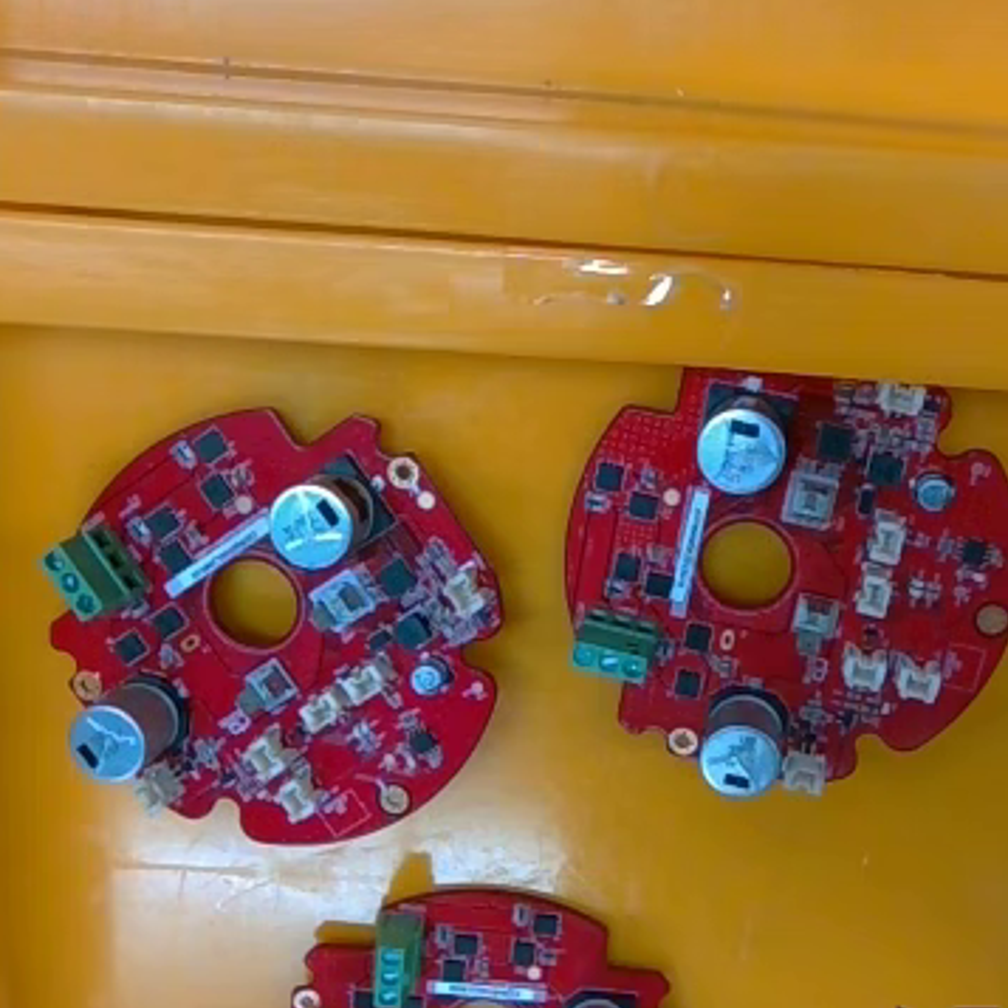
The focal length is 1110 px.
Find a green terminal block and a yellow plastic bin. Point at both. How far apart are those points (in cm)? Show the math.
Green terminal block: pixel (94, 574), depth ≈ 21.7 cm
Yellow plastic bin: pixel (478, 60), depth ≈ 19.9 cm
Difference in the image plane ≈ 12.2 cm
Depth difference = 21.7 − 19.9 = 1.8 cm
Total distance = √(difference in the image plane² + depth difference²) = √(12.2² + 1.8²) = 12.3 cm
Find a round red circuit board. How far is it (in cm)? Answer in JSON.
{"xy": [902, 583], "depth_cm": 21.8}
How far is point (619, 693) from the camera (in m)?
0.241
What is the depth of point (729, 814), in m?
0.252
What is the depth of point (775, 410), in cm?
21.0
